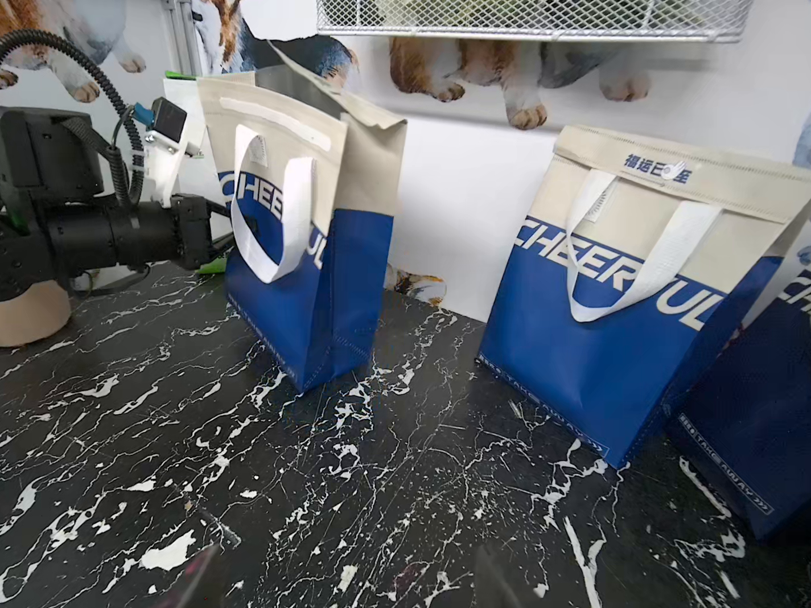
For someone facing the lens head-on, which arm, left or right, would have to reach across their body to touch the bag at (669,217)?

right

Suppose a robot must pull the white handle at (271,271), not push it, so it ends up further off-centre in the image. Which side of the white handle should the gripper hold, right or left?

left

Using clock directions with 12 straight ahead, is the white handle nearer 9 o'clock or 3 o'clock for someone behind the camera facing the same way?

9 o'clock

